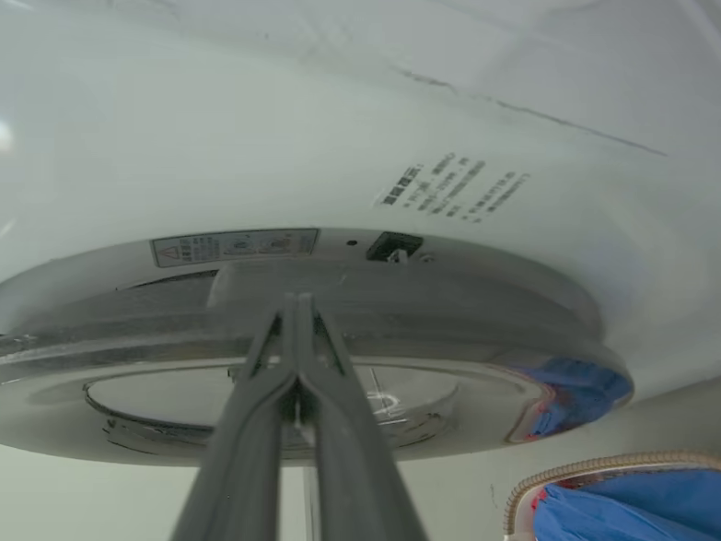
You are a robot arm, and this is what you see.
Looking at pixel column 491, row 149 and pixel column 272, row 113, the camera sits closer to pixel column 272, row 113.
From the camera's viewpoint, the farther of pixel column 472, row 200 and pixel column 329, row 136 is pixel column 472, row 200.
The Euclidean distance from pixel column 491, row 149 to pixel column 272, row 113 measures 0.081 metres.
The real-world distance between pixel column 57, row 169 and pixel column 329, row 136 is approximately 0.095 metres.
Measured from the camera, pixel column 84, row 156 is 0.141 metres away.
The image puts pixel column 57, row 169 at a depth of 0.144 metres.
